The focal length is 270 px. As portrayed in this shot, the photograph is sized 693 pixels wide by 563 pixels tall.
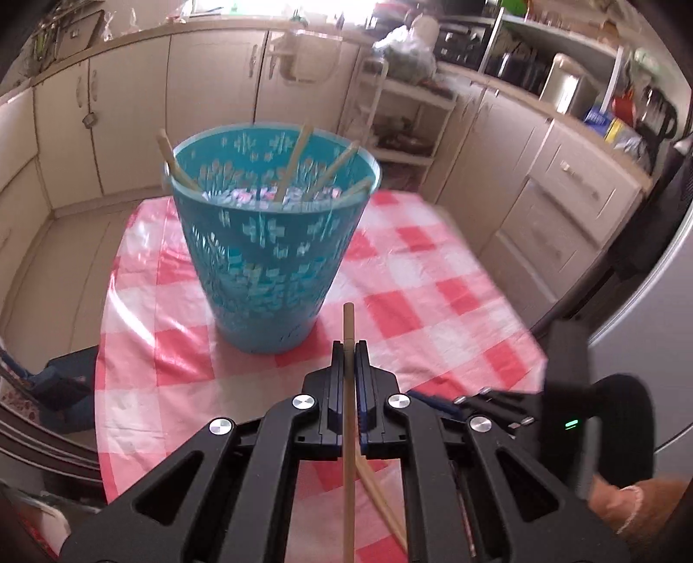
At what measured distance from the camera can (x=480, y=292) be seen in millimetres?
351

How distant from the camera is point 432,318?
298 millimetres

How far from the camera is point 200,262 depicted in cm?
14.3

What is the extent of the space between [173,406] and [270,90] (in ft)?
3.498

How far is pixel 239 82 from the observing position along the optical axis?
2.435 feet

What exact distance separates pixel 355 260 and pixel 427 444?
286 mm

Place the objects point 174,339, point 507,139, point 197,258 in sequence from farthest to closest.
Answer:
point 507,139 > point 174,339 > point 197,258

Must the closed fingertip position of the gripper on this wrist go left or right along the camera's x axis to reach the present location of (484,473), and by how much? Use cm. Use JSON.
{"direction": "right", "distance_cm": 3.2}

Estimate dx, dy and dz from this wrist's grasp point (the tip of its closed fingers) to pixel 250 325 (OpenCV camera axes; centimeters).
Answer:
(-6.7, -0.3, 5.1)

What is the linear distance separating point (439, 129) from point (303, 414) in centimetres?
120.1

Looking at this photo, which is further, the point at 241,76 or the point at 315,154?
the point at 241,76

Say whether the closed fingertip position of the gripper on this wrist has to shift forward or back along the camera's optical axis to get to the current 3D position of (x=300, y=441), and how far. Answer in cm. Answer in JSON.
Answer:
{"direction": "back", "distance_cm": 6.6}

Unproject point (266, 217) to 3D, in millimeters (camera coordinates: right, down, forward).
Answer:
(-33, -27, 107)

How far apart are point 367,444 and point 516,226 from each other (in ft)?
3.017

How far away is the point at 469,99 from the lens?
0.789 metres

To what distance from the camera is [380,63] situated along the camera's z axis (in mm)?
692

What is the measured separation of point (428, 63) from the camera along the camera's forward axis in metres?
0.673

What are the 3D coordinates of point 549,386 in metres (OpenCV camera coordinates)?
(0.093, 0.048, 0.088)

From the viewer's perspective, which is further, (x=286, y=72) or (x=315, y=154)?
(x=286, y=72)

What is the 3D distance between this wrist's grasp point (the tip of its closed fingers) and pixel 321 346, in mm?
117

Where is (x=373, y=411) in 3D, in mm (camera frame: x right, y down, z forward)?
(9, 40, 75)

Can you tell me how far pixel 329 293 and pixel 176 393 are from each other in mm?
185

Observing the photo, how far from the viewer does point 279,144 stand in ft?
0.632

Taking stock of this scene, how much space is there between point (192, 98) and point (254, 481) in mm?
1138

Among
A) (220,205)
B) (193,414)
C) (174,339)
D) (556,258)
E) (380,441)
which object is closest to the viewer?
(380,441)

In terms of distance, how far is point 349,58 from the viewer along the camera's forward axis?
31.33 inches

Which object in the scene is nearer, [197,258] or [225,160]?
[197,258]
